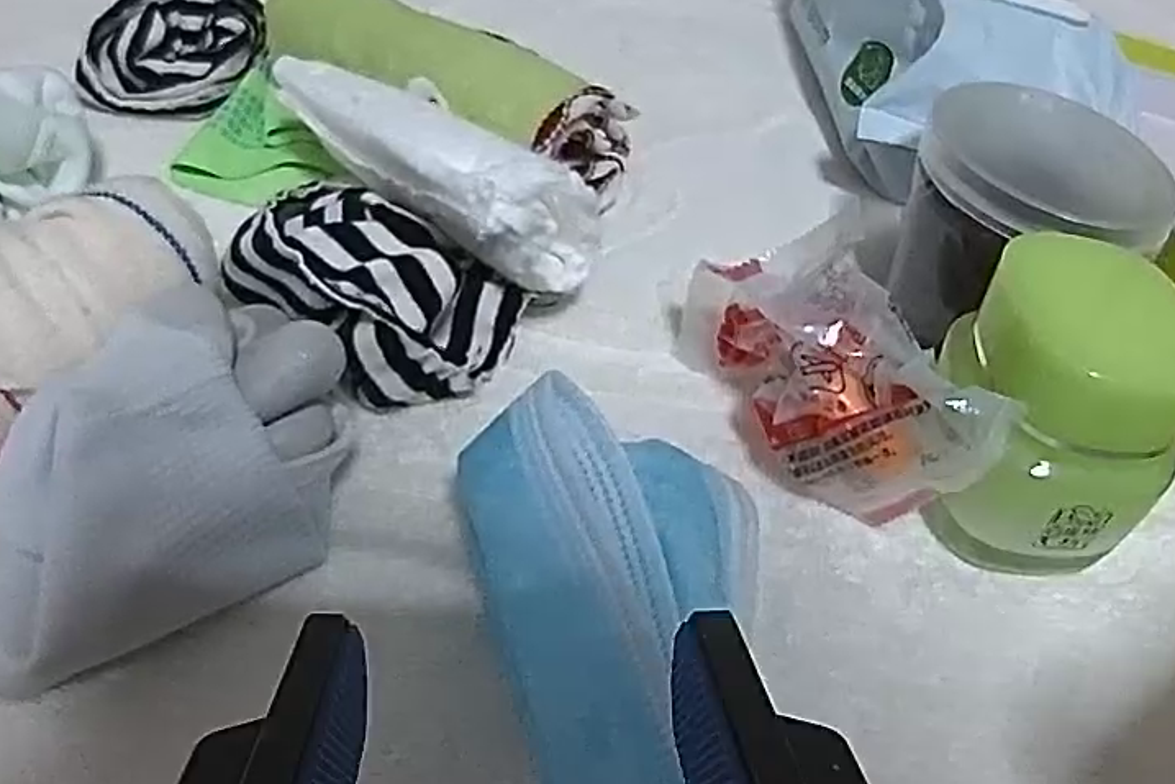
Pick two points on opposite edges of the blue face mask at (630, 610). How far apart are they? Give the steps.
True size: about 4.8 cm
Edge pixels: (496, 644), (755, 579)
Size in the image = sqrt((755 - 496)^2 + (644 - 579)^2) = 267 px
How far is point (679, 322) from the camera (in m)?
0.256
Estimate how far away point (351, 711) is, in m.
0.112
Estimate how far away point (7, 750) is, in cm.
16.2
